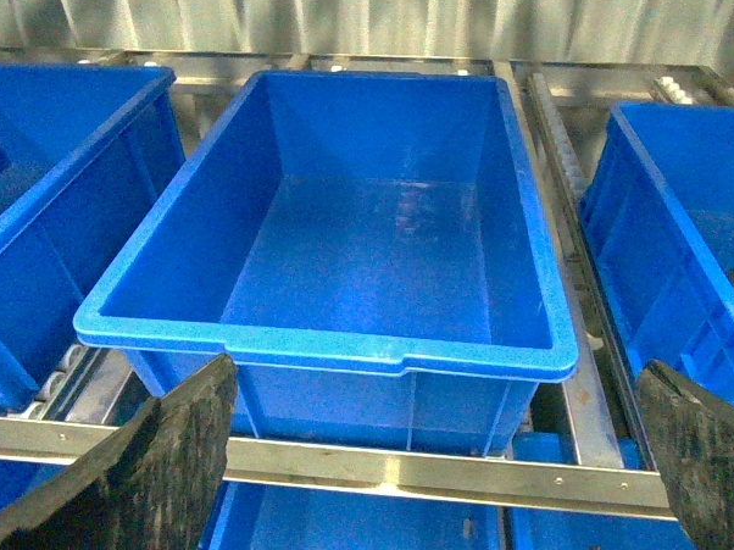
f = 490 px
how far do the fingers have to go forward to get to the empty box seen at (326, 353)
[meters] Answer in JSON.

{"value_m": 0.164}

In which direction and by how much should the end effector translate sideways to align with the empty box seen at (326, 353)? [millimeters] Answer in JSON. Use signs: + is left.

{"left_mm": 47}

